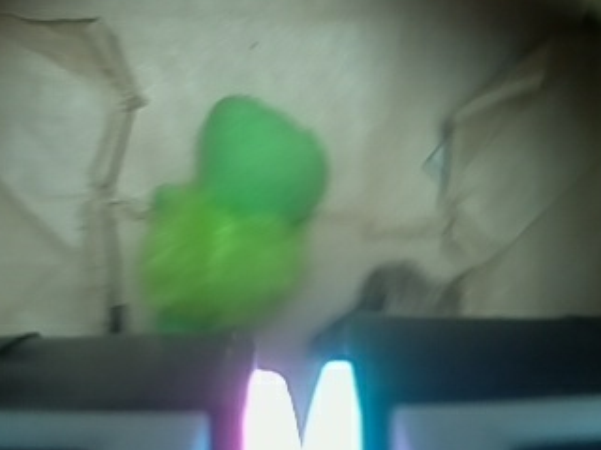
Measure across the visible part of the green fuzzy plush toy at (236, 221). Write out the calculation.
Actual size ≈ 4.2 cm
Edges: (154, 199), (302, 240)
Size in pixels = √((302 − 154)² + (240 − 199)²) = 154 px
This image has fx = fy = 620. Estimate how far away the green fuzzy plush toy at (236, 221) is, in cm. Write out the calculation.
Depth = focal length × actual size / size in pixels = 620 × 4.2 / 154 = 16.9 cm
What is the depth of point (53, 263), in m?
0.184
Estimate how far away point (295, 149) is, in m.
0.166
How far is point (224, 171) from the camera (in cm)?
16.3
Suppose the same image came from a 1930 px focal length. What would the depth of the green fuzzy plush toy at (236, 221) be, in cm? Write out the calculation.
Depth = focal length × actual size / size in pixels = 1930 × 4.2 / 154 = 52.6 cm
